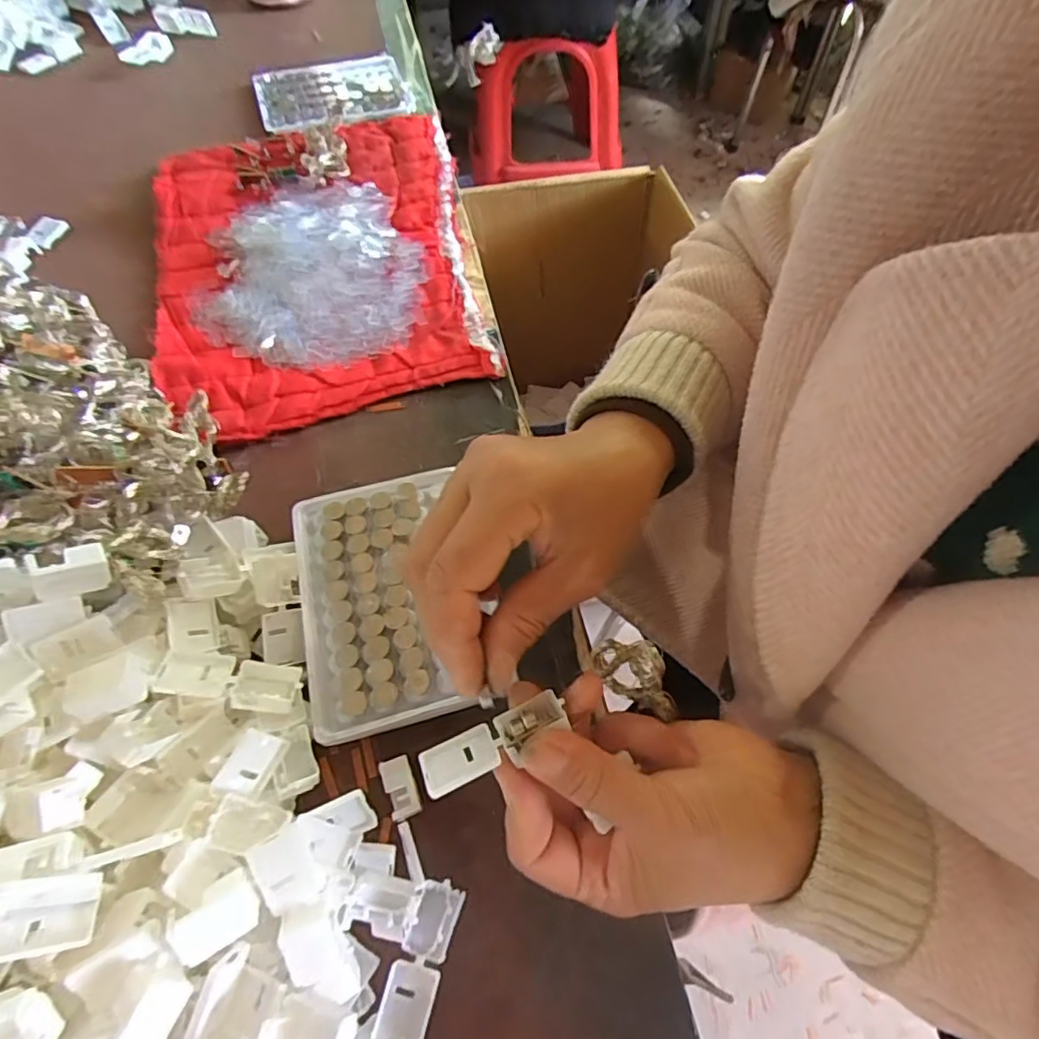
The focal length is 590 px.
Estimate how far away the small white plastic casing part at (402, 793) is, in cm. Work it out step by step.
Edge pixels: (392, 758), (409, 819)
Real size ~ 2.9 cm
Size in the image = sqrt((409 - 392)**2 + (819 - 758)**2) = 63 px
Distance from the camera = focal length * real size / size in the image = 590 * 2.9 / 63 = 27.2 cm
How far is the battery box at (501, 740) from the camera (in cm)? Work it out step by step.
Edge pixels: (423, 781), (564, 709)
Real size ~ 5.9 cm
Size in the image = sqrt((564 - 423)**2 + (781 - 709)**2) = 158 px
Distance from the camera = focal length * real size / size in the image = 590 * 5.9 / 158 = 22.0 cm
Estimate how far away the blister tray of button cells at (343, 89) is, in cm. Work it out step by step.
Edge pixels: (257, 105), (407, 83)
Real size ~ 14.0 cm
Size in the image = sqrt((407 - 257)**2 + (105 - 83)**2) = 152 px
Distance from the camera = focal length * real size / size in the image = 590 * 14.0 / 152 = 54.3 cm
